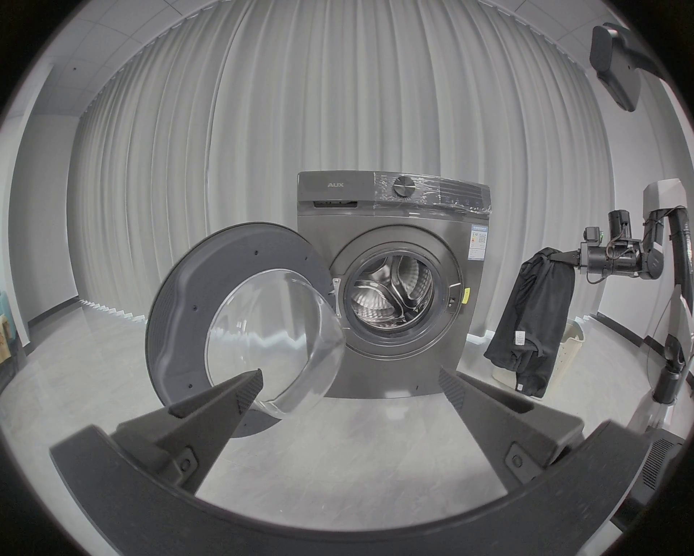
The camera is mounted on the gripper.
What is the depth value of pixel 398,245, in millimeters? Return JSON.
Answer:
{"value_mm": 530}
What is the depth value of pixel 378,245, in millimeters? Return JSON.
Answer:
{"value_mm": 530}
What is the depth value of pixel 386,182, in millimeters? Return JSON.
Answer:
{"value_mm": 470}
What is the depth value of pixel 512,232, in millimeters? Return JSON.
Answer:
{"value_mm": 862}
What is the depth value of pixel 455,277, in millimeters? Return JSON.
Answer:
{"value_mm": 549}
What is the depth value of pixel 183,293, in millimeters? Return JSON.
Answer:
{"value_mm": 198}
